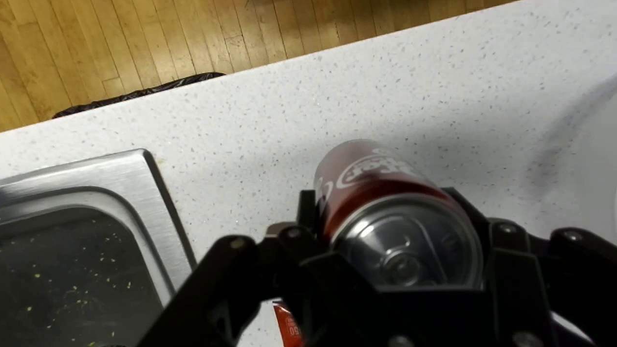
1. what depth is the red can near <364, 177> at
About 150 millimetres.
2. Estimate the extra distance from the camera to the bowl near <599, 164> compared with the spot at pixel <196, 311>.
About 247 millimetres.
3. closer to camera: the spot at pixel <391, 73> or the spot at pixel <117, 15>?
The spot at pixel <391, 73>.
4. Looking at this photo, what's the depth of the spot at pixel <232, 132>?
About 311 millimetres.
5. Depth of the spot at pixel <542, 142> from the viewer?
About 329 millimetres.
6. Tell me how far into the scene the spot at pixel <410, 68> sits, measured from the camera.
About 305 millimetres.
